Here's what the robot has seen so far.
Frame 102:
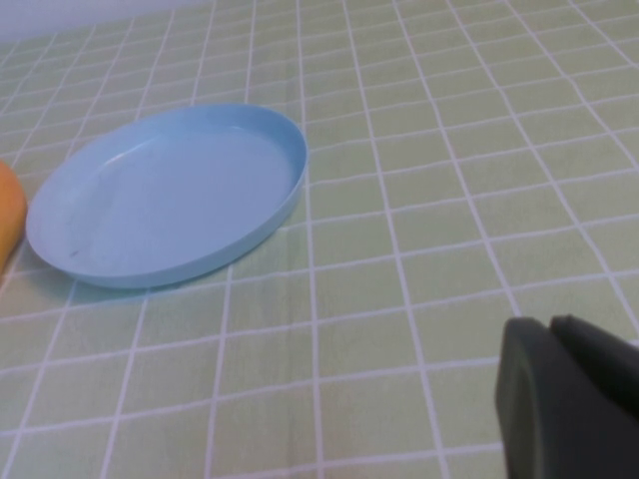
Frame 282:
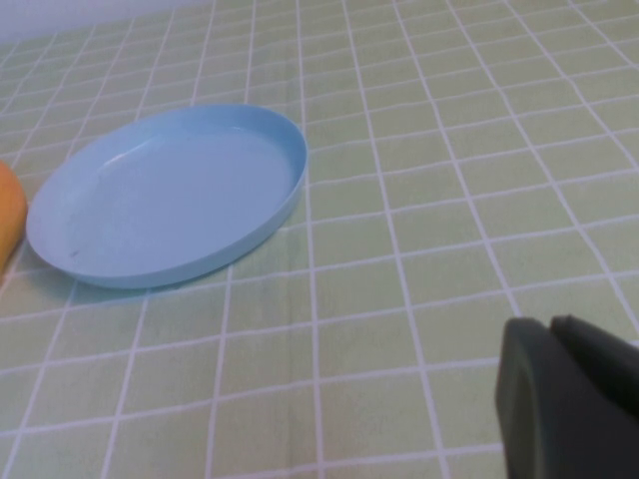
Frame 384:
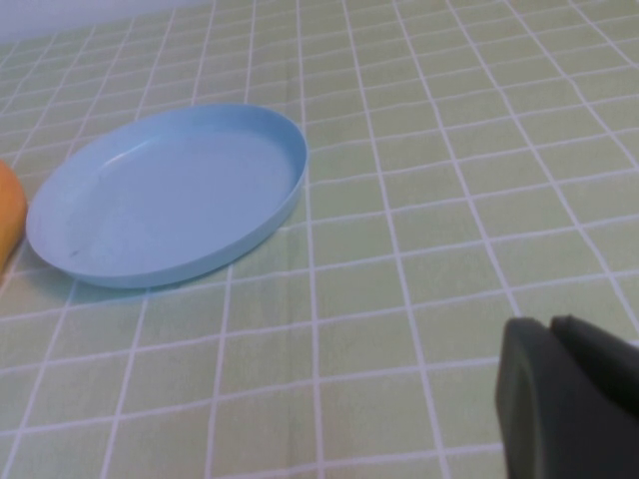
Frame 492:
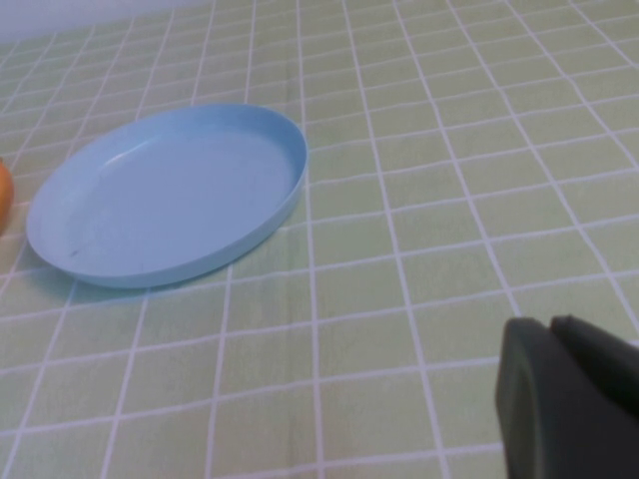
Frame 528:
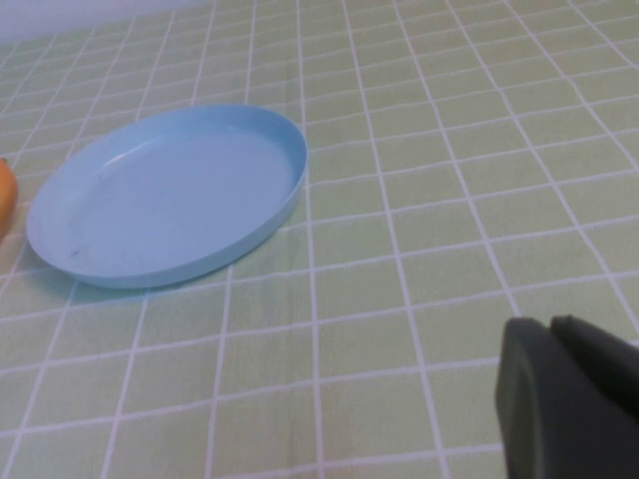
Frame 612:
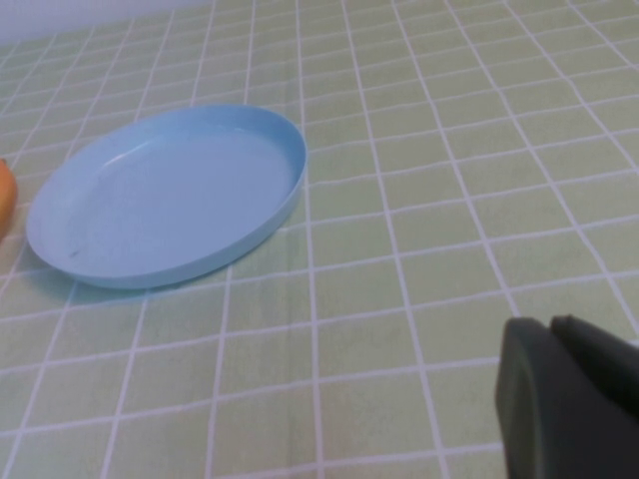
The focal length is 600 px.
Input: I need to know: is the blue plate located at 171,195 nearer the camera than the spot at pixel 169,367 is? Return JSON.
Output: {"value": false}
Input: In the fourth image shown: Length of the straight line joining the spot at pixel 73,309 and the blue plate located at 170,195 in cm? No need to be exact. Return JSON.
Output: {"value_cm": 11}
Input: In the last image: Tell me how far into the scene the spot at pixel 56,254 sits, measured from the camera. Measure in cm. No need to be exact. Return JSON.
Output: {"value_cm": 37}
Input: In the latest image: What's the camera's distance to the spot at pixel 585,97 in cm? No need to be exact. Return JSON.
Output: {"value_cm": 43}
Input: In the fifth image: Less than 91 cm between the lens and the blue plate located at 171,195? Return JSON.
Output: {"value": true}
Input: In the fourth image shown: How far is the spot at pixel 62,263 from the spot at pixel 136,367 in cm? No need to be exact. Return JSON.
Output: {"value_cm": 10}
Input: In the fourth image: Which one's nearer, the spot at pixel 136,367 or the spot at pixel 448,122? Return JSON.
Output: {"value": "spot at pixel 136,367"}
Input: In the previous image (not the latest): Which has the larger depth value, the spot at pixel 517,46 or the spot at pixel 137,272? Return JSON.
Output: {"value": "spot at pixel 517,46"}
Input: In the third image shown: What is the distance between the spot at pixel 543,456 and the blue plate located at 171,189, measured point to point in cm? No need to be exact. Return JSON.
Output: {"value_cm": 36}
